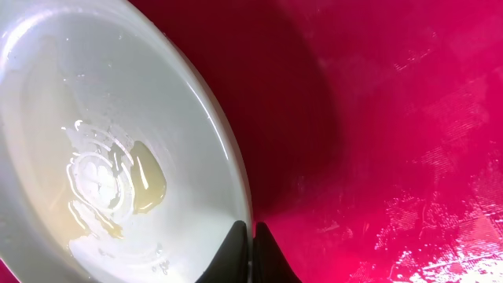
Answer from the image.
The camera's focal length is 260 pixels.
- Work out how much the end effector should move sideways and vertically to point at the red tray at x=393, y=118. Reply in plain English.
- Just 45 mm right and 45 mm up.
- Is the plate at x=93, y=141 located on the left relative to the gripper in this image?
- Yes.
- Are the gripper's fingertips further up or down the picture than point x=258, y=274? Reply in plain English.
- The gripper's fingertips are further up in the picture.
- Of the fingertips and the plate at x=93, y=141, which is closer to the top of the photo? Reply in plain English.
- The plate at x=93, y=141 is closer to the top edge than the fingertips.
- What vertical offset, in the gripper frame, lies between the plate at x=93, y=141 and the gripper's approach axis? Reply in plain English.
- Offset is 16 mm up.
